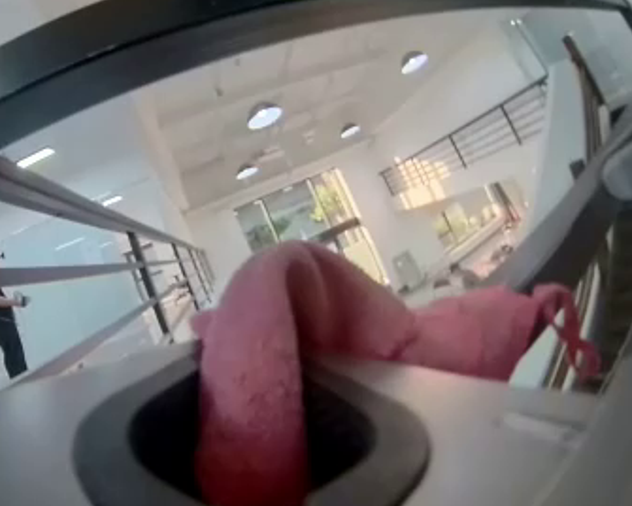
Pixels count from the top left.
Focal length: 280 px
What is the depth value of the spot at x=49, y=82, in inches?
2.3 inches.

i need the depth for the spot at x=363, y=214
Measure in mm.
7569 millimetres.

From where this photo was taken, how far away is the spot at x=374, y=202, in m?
7.603 metres.

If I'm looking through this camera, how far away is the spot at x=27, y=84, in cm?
5.4 centimetres.

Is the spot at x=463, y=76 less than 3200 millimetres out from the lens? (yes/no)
No.

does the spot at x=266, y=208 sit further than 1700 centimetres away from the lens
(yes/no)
No.

